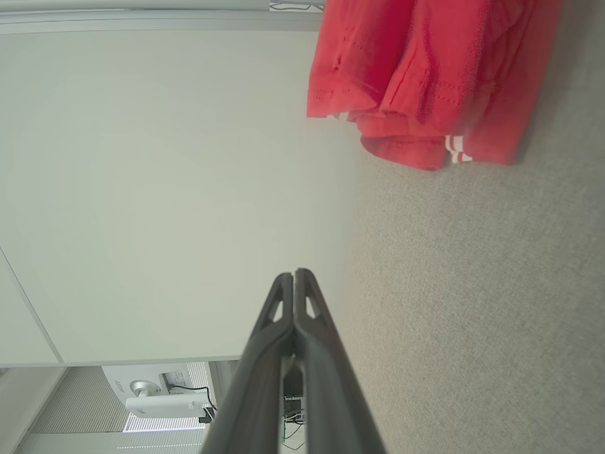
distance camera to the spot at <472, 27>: 13.7 centimeters
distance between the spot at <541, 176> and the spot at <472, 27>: 7.3 centimeters
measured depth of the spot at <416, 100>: 14.9 centimeters
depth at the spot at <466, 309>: 19.5 centimeters
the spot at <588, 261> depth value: 12.6 centimeters
